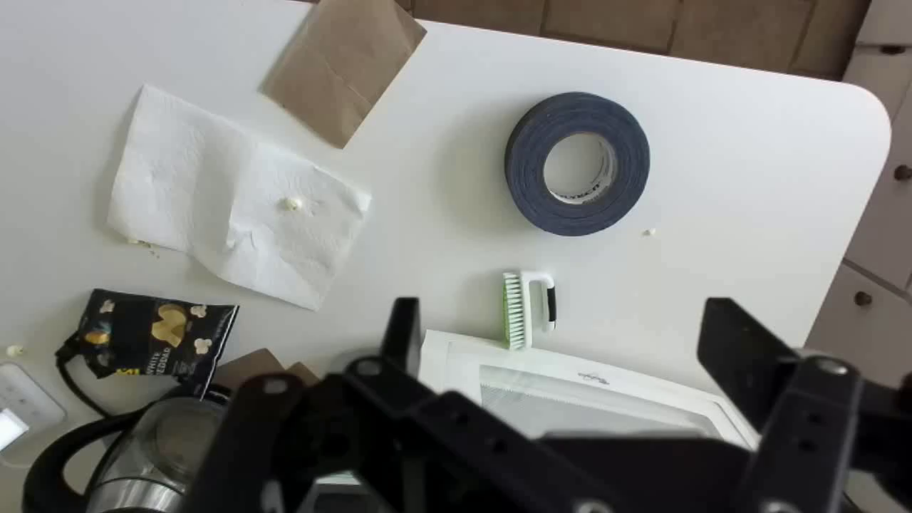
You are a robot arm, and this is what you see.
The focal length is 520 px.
Depth to the tape roll, please.
55.5 centimeters
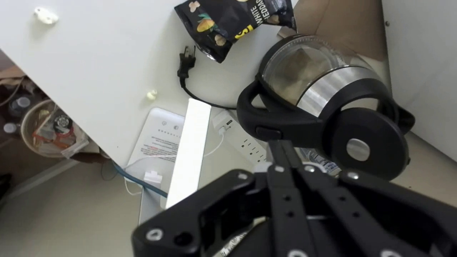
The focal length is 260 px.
Depth to the kettle, please.
30.6 centimeters
